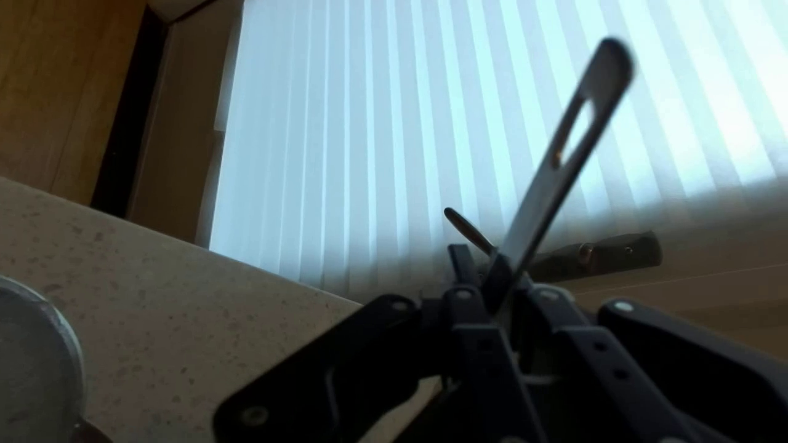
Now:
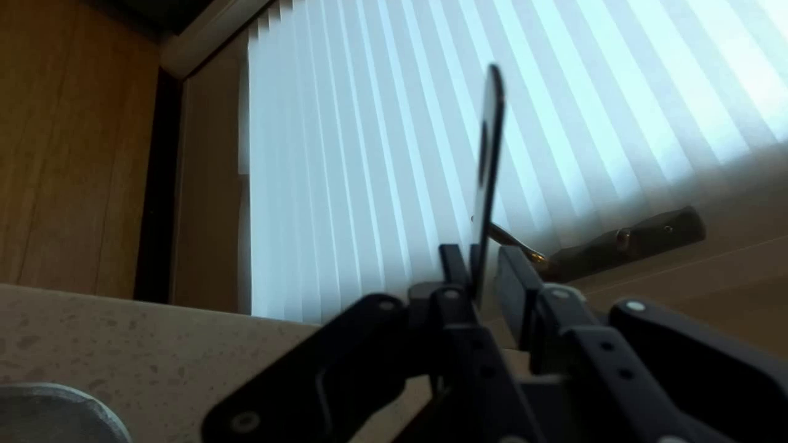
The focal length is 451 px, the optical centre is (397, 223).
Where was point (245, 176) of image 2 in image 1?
[220, 133]
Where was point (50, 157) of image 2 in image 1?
[12, 76]
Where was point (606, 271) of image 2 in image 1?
[564, 281]
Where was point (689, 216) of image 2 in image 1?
[649, 241]
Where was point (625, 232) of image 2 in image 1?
[588, 247]
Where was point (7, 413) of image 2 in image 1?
out of view
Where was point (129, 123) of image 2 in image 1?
[105, 57]
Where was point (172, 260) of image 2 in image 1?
[128, 207]
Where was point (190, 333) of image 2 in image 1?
[157, 258]
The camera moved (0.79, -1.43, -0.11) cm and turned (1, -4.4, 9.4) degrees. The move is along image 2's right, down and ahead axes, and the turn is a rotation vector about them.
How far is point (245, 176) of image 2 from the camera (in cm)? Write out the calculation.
In image 1: (220, 133)
Lens distortion: small
Corrected for the turn = (220, 133) rotated by (-1, 4.4, -9.4) degrees = (248, 170)
Parallax in y = 170 - 176 = -6 px, too small to triangulate
Depth by eye ≈ 102.8 cm
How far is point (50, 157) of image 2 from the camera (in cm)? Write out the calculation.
In image 1: (12, 76)
Lens distortion: small
Corrected for the turn = (12, 76) rotated by (-1, 4.4, -9.4) degrees = (53, 151)
Parallax in y = 151 - 157 = -6 px, too small to triangulate
Depth by eye ≈ 102.0 cm
